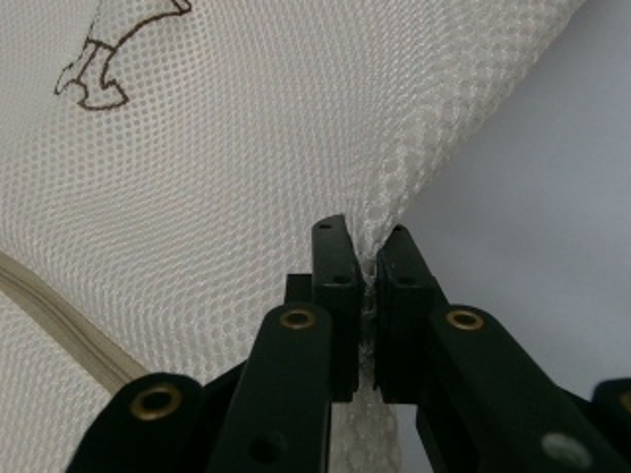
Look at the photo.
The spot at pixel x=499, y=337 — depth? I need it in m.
0.065 m
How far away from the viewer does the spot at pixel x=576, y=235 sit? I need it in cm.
15.0 cm
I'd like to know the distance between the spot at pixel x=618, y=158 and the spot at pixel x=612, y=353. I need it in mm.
75 mm
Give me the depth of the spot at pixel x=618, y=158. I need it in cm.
16.0 cm
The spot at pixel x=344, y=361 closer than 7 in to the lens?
Yes
